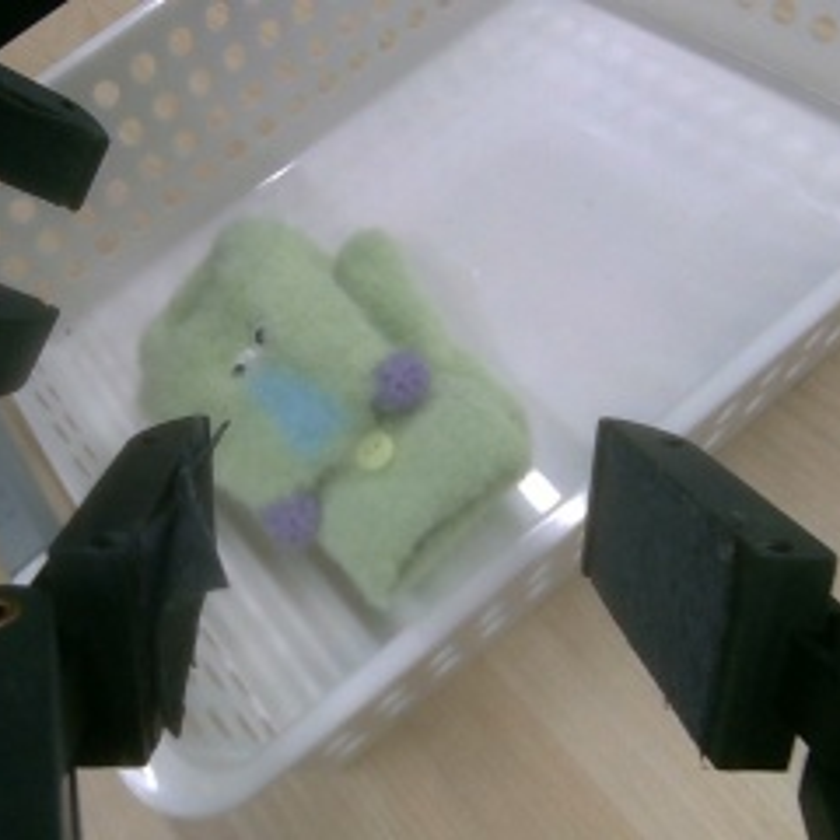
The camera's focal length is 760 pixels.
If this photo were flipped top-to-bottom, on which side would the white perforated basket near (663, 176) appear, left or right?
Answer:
Right
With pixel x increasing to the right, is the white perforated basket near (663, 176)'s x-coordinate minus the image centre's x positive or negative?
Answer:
Positive
